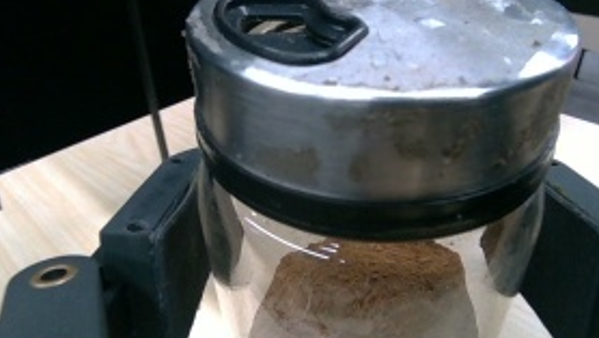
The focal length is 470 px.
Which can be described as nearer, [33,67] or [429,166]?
[429,166]

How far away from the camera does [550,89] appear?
0.04 m

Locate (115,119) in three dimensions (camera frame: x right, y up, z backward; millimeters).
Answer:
(-547, 149, -1406)

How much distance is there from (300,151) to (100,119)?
4.783 feet

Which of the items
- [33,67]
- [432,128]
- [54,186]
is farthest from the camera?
[33,67]

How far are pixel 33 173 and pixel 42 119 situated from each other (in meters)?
0.94

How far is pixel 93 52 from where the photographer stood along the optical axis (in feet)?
4.09

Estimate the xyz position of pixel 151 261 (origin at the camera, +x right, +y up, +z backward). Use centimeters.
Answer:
(-1.9, -1.2, -6.2)

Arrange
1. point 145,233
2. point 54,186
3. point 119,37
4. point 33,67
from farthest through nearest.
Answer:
point 119,37 → point 33,67 → point 54,186 → point 145,233

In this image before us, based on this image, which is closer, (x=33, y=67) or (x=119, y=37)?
(x=33, y=67)

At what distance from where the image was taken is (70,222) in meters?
0.38

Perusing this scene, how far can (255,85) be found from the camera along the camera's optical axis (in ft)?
0.14

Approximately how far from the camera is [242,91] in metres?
0.04

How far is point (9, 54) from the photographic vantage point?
1123 mm

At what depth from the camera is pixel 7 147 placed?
1.24 meters

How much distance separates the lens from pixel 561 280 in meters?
0.07

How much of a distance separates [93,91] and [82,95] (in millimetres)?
30

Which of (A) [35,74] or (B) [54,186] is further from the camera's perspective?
(A) [35,74]

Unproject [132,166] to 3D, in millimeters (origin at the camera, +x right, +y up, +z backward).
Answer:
(-156, 2, -443)

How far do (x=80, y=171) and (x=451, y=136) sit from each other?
1.481ft

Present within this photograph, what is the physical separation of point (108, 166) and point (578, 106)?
6.292 ft

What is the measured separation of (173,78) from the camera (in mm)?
1389

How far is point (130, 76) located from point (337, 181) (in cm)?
141.8
